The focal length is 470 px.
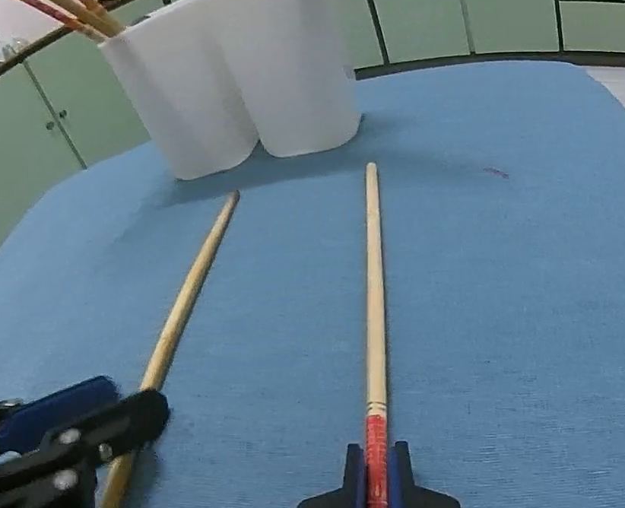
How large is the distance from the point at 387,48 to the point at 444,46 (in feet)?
0.801

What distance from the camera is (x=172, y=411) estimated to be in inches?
6.63

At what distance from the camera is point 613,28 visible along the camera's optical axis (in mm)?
1414

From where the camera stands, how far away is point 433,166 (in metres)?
0.241

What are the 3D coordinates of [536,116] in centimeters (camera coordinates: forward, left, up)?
(25.8, -13.4, 9.0)

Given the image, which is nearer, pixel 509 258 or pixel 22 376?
pixel 509 258

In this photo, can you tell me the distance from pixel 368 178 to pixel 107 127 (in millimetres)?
1771

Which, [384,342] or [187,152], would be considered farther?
[187,152]

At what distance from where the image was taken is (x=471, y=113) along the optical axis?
0.924ft

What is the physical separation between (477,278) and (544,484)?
3.34 inches

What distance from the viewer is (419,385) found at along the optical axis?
141 millimetres

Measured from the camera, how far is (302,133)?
0.956 feet

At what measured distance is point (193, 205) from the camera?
301mm

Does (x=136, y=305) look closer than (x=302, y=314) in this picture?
No

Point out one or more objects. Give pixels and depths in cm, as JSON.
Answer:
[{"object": "red-handled chopstick", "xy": [373, 306], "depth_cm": 16.9}, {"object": "fuzzy blue mat", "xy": [566, 314], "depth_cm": 14.2}]

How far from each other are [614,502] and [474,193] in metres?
0.154

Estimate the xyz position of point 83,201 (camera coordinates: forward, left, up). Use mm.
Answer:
(414, 223, 59)

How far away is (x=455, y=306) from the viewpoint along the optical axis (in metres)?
0.162
